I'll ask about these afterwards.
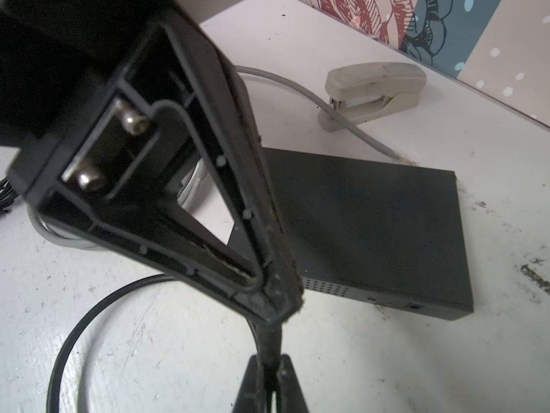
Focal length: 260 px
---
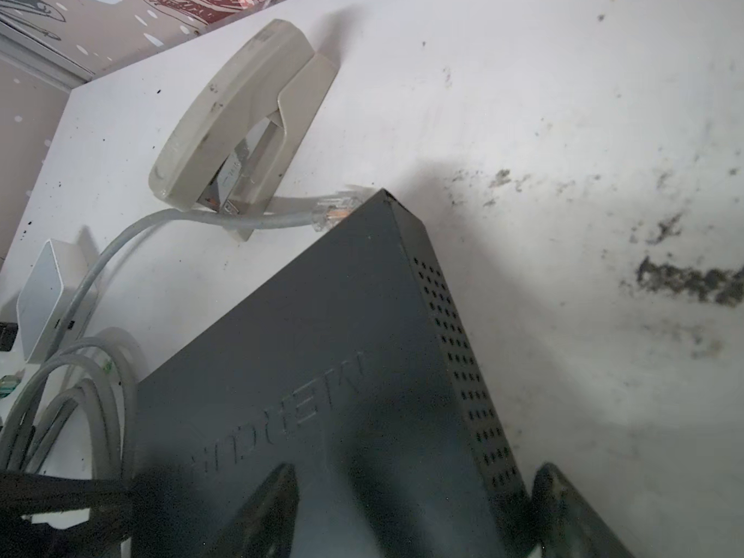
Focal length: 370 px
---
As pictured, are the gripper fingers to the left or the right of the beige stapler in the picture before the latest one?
Left
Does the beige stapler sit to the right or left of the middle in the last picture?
Left
